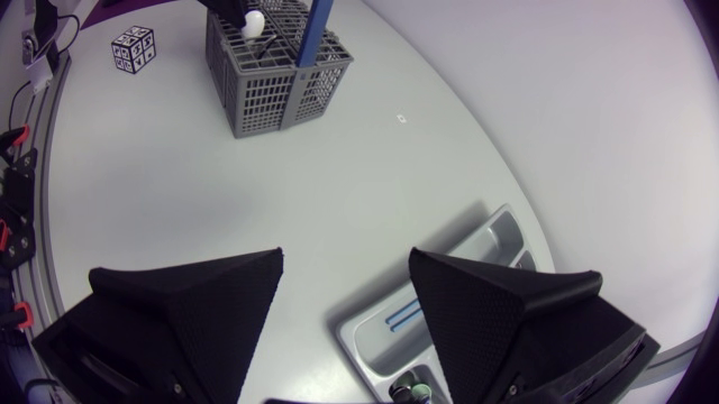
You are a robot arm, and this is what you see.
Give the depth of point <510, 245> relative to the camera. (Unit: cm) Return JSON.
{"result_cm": 39.0}

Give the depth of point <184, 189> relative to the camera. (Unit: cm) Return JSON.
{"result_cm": 26.1}

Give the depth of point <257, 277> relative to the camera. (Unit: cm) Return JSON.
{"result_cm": 8.5}

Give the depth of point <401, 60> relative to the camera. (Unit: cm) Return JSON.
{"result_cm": 58.0}

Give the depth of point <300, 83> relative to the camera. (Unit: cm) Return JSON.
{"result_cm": 26.7}

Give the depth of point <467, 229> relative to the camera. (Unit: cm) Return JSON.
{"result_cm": 40.5}

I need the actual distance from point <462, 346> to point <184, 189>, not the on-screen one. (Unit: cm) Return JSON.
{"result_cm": 30.9}

